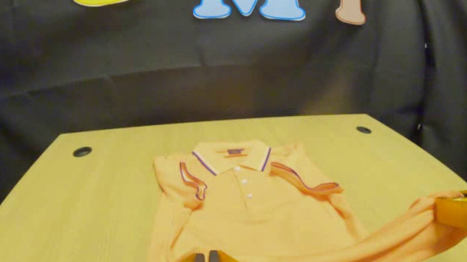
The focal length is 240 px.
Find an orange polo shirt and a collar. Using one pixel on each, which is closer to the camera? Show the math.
Orange polo shirt: at (252, 204), depth ≈ 40.4 cm
Collar: at (213, 155), depth ≈ 55.7 cm
Comparison: 40.4 < 55.7
Closer: orange polo shirt
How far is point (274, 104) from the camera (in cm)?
78.9
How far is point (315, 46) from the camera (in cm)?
67.9
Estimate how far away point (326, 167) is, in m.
0.496
